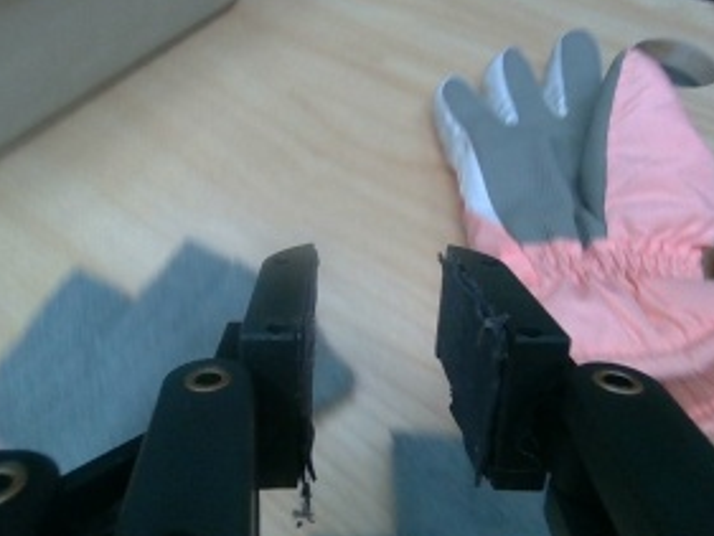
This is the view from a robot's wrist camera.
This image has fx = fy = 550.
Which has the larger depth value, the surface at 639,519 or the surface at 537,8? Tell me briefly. The farther one is the surface at 537,8.
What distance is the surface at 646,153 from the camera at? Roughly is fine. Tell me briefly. 22 cm, roughly.
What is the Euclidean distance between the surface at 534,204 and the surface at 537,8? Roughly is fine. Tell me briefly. Straight line: 22 cm.
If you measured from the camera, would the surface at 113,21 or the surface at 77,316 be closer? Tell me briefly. The surface at 77,316, by the look of it.
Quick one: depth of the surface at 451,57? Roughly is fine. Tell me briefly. That's 33 cm.
